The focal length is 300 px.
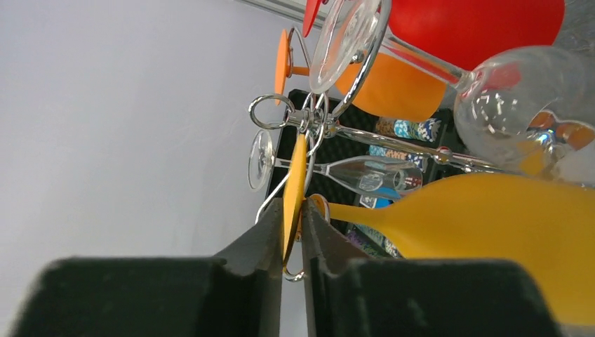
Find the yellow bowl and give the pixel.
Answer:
[491,225]

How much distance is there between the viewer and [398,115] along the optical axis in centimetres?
32.7

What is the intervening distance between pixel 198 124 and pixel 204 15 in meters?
0.246

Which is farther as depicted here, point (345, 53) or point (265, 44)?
point (265, 44)

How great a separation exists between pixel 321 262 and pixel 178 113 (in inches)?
27.03

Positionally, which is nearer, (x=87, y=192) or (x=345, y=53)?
(x=345, y=53)

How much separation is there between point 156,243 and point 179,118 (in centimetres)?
29.4

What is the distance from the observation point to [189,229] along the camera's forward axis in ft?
2.340

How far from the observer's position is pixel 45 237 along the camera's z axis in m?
0.636

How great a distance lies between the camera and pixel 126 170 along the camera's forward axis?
0.667 m

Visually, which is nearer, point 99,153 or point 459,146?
point 459,146

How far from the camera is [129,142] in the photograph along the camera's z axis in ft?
2.178

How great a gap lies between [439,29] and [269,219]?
0.198 m

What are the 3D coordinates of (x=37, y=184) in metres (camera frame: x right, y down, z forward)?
(-0.536, 0.032, 0.624)

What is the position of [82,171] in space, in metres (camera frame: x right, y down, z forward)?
(-0.457, 0.005, 0.644)

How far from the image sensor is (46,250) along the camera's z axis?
638 millimetres

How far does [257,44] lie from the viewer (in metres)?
0.718

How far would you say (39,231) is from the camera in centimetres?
63.2
